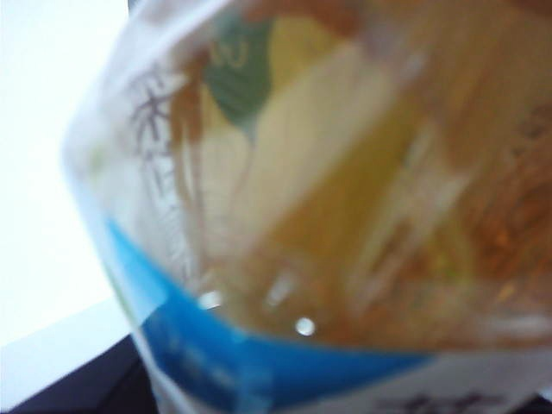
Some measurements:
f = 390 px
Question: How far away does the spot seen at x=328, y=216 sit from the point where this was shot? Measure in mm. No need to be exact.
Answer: About 243 mm

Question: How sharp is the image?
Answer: Blurry and out of focus.

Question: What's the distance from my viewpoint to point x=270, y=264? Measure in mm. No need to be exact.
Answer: About 240 mm

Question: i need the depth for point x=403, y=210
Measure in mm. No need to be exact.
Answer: About 241 mm

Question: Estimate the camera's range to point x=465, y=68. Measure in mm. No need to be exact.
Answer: About 240 mm

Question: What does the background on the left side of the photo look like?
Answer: The background on the left is a very bright, plain white area.

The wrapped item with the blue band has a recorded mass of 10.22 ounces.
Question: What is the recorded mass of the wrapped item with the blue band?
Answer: 10.22 ounces

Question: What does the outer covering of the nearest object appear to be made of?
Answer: It appears to be made of clear, shiny plastic.

